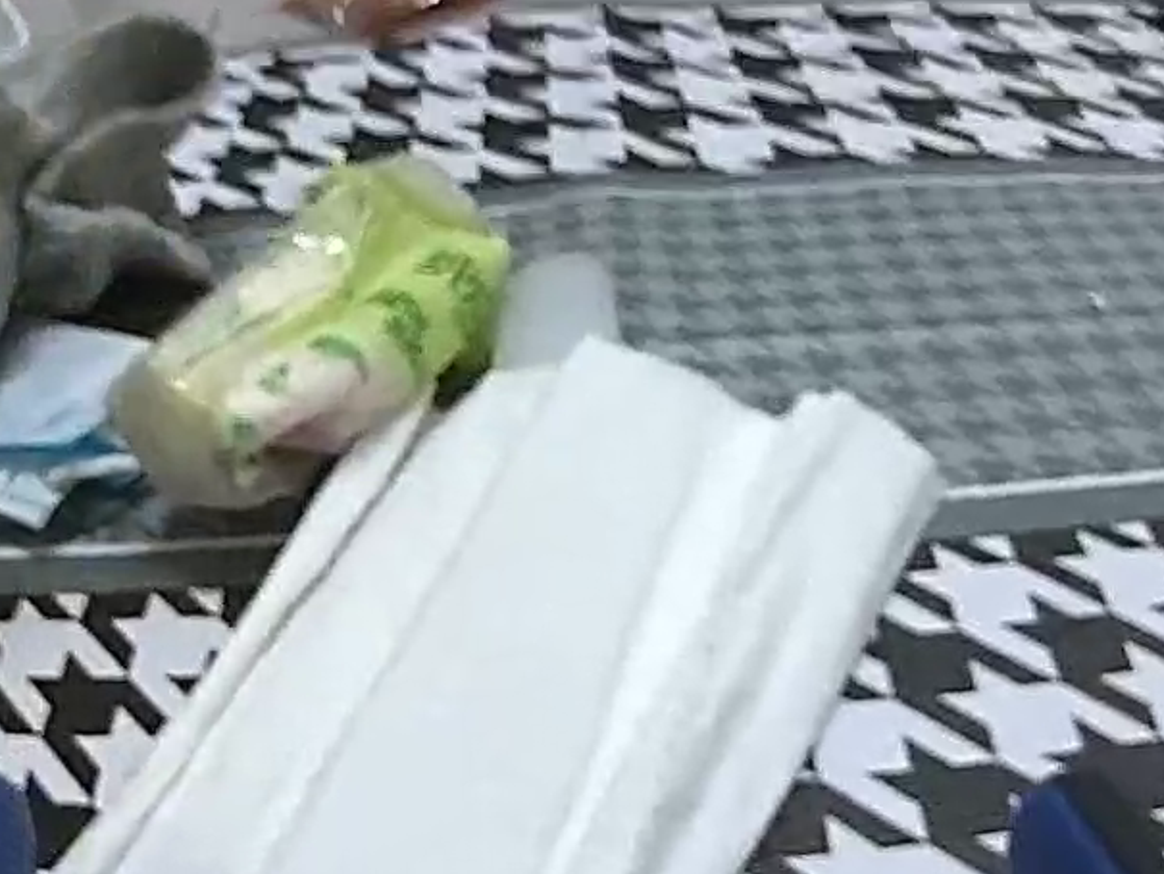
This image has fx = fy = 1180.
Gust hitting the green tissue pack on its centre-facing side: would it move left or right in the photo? Left.
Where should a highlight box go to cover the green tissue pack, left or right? Left.
